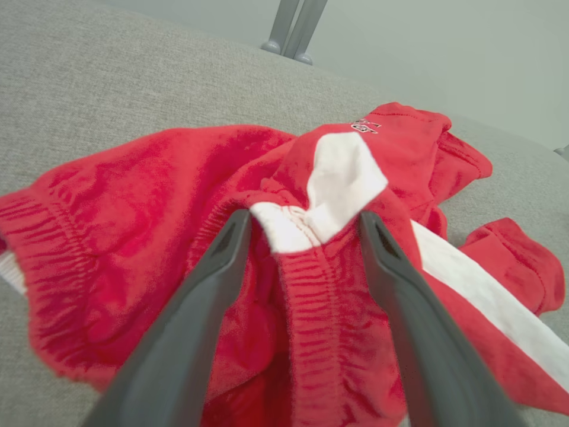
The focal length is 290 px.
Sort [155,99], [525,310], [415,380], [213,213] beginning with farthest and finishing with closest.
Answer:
1. [155,99]
2. [525,310]
3. [213,213]
4. [415,380]

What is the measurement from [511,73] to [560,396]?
2.551 feet

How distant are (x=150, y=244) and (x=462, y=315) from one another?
0.462 feet

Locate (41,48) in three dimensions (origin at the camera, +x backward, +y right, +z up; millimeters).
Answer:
(-182, -158, 108)

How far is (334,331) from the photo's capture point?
0.090m

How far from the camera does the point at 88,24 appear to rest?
0.216 meters

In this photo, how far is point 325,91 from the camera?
0.278m

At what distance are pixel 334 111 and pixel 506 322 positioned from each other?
0.661 feet

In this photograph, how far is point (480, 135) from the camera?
0.363 m

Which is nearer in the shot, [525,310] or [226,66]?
[525,310]

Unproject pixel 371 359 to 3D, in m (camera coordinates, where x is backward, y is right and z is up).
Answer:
(-0.092, 0.028, -0.047)

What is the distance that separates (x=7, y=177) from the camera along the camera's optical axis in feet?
0.436

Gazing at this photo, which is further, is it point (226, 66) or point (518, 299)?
point (226, 66)

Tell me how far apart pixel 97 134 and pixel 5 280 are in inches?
3.34

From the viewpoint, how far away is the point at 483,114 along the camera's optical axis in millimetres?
744

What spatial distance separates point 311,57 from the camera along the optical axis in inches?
23.17

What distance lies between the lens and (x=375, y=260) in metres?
0.084

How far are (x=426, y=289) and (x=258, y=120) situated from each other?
174 mm

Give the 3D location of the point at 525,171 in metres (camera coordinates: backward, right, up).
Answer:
(-0.352, 0.311, 0.054)

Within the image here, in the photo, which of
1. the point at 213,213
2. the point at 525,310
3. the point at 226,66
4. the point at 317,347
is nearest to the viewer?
the point at 317,347

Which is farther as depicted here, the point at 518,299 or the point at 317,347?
the point at 518,299

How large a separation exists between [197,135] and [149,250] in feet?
0.187

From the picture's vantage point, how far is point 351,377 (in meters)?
0.090
